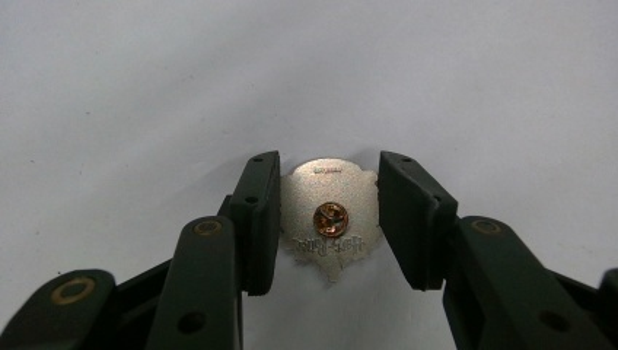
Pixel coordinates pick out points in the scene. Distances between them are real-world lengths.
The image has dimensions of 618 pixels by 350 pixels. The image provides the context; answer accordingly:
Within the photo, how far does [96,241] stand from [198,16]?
0.293 ft

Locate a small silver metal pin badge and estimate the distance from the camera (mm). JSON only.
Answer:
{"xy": [312, 191], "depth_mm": 97}

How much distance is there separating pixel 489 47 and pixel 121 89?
13.5 cm

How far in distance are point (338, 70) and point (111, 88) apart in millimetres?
83

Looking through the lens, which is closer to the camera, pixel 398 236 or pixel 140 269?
pixel 398 236

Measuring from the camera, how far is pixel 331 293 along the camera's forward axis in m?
0.112

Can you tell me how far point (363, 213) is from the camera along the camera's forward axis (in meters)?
0.098

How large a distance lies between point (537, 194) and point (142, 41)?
15.5cm

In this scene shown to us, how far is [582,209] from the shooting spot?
0.374ft

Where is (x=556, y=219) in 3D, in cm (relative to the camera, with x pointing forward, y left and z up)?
(11.4, -9.1, -1.6)

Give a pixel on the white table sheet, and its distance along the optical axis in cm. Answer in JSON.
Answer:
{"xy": [305, 72], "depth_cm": 11.5}

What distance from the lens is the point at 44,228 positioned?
11.3 cm

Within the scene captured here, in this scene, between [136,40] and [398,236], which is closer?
[398,236]

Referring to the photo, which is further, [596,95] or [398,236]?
[596,95]

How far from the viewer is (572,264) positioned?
0.113 meters

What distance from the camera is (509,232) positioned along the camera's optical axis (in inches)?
2.75

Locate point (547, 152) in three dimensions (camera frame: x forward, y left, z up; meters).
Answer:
(0.115, -0.088, 0.008)

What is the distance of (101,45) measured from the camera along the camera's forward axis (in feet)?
0.375

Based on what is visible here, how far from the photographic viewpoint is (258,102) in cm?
11.4
